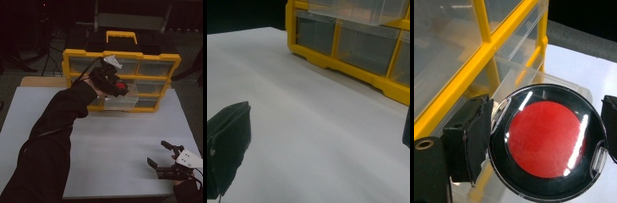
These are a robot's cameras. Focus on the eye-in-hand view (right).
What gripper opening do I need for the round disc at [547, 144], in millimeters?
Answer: 30 millimeters
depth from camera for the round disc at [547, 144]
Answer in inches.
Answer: 3.2 inches
